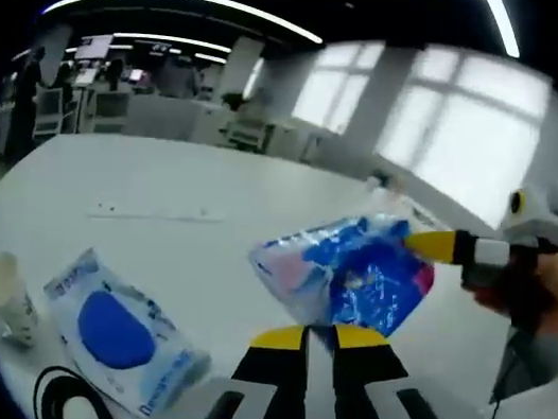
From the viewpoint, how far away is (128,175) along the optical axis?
485 millimetres

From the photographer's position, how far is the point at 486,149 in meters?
1.40

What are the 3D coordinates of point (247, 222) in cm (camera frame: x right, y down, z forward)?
(-6.7, 2.6, 47.8)

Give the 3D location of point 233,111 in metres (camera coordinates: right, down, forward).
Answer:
(-0.656, -1.346, 2.876)

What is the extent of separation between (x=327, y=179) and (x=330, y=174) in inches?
5.90

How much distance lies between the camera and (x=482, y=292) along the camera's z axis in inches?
5.41

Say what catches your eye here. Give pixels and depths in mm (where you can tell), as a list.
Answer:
- small white cup (10, 299)
- white table (206, 244): 369 mm

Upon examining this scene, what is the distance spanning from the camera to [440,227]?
1.08m

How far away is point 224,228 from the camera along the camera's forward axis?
43.0 cm

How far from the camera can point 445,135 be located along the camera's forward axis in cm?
178.8

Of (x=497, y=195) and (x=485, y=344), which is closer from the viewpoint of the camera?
(x=485, y=344)

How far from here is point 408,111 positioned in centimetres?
216.5

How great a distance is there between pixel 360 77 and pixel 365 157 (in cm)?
139.5

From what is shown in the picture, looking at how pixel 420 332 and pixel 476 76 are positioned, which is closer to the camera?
pixel 420 332

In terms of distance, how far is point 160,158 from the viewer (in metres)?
0.65

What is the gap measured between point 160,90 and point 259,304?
264.5cm

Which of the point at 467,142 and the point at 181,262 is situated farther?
the point at 467,142

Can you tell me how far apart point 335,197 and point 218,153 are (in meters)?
0.50
